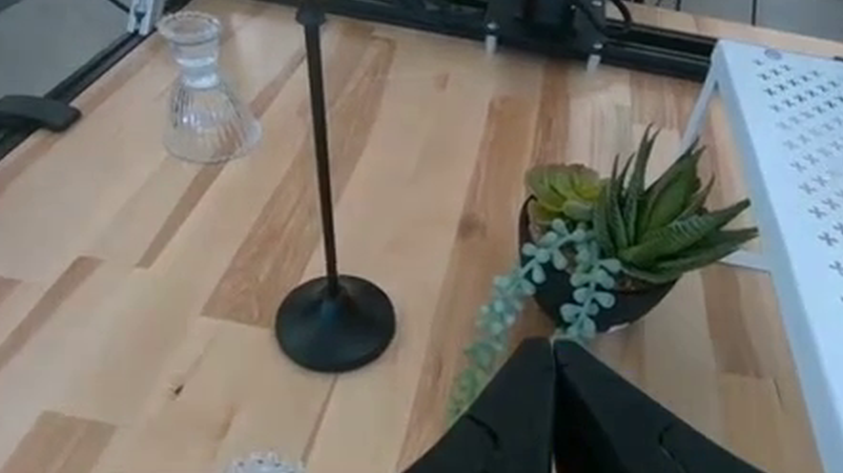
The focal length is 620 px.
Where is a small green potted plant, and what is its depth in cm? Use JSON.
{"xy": [616, 233], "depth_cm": 32.6}
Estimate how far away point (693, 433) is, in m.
0.07
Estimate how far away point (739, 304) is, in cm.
42.1
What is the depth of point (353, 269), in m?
0.39
